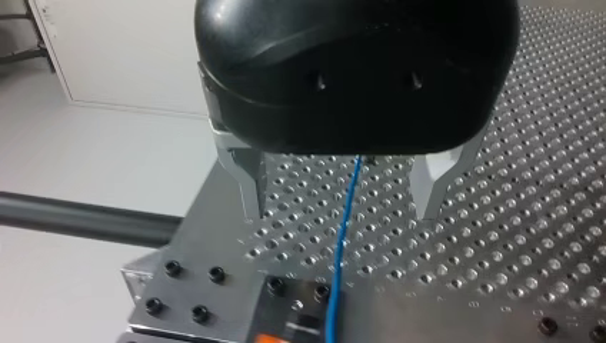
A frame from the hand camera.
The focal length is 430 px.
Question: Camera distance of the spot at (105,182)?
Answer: 139.8cm

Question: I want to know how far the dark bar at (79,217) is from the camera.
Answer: 37.4cm

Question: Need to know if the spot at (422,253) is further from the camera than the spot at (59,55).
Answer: no

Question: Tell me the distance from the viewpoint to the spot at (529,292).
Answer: 29.1cm

